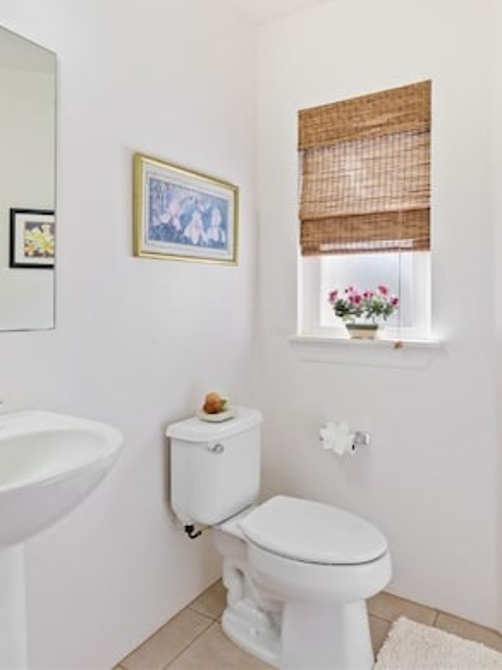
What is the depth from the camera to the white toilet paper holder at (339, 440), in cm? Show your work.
Opposite edges: (320, 442), (370, 439)
Actual size across the view ≈ 20.5 cm
Size in the image = √((370 − 320)² + (442 − 439)²) = 50 px
Focal length ≈ 480 px
Depth = focal length × actual size / size in the image = 480 × 20.5 / 50 = 196.8 cm
